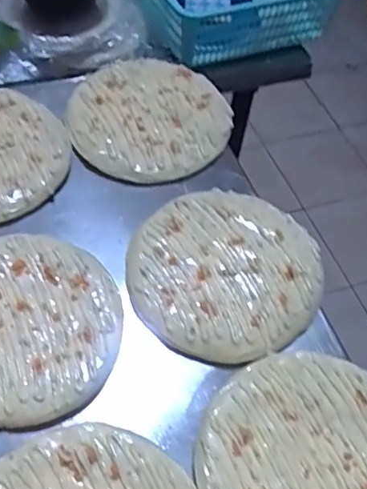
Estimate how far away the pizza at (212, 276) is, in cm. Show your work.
Edge pixels: (126, 276), (323, 276)
True span: about 20.3 cm
Span in the image = 323 - 126 = 197 px
Focal length: about 520 px
Distance from the camera = focal length * true span / span in the image = 520 * 20.3 / 197 = 53.6 cm
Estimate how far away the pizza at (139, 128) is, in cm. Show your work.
Edge pixels: (65, 121), (233, 121)
True span: about 20.5 cm
Span in the image = 233 - 65 = 168 px
Distance from the camera = focal length * true span / span in the image = 520 * 20.5 / 168 = 63.5 cm
